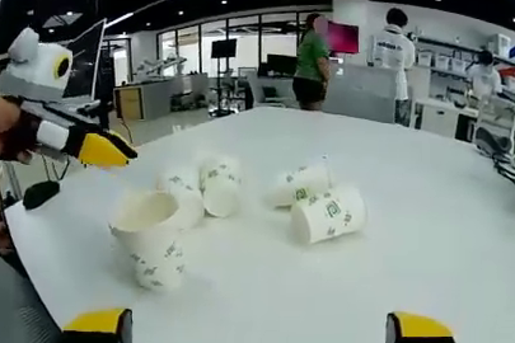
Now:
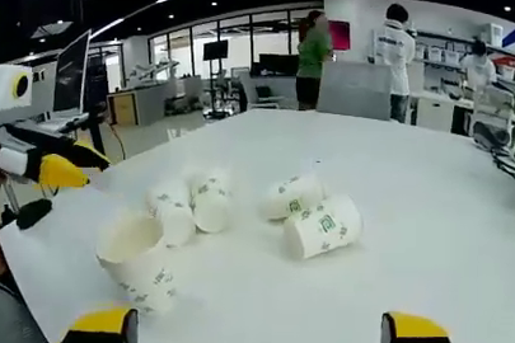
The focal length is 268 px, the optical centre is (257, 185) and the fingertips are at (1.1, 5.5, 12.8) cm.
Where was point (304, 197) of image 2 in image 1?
[311, 186]
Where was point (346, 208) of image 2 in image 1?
[352, 197]
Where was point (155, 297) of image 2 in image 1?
[164, 272]
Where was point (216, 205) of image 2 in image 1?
[226, 190]
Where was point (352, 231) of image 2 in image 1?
[357, 220]
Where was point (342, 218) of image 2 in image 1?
[347, 206]
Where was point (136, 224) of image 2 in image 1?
[148, 201]
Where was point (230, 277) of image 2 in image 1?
[238, 258]
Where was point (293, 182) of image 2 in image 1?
[301, 171]
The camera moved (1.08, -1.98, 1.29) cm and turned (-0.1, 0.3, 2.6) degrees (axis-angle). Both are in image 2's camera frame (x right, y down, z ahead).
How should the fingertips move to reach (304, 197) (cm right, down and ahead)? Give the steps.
Same point in image 1: (311, 186)
Lens distortion: small
Without the rotation = (311, 186) rotated by (0.1, -0.3, -2.6) degrees = (310, 183)
Shift in y = 183 - 197 = -14 px
Pixels from centre = 183 - 185 = -2 px
Depth = (focal length * move down - pixels from centre * move ahead) / shift = (268 * (-1.98) - (-2) * 1.29) / (-14) = (-530.64 - (-2.58)) / (-14) = -528.06 / (-14) = 37.7 cm
Right of the camera = (x - centre x) * depth / focal length = (304 - 257) * 37.7 / 268 = 6.6 cm
Down from the camera = (y - centre y) * depth / focal length = (197 - 185) * 37.7 / 268 = 1.7 cm
Offset = (right, down, depth) - fingertips = (6.6, 1.7, 37.7) - (1.1, 5.5, 12.8) = (5.5, -3.8, 24.9) cm
Between the fingers? no
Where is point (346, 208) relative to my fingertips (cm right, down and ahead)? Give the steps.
Same point in image 1: (352, 197)
Lens distortion: too large to triangulate
Depth by eye ≈ 30.8 cm
Right of the camera ≈ 10.7 cm
Down from the camera ≈ 2.8 cm
Offset = (right, down, depth) - fingertips = (10.7, 2.8, 30.8) - (1.1, 5.5, 12.8) = (9.6, -2.7, 18.0) cm
Between the fingers? no
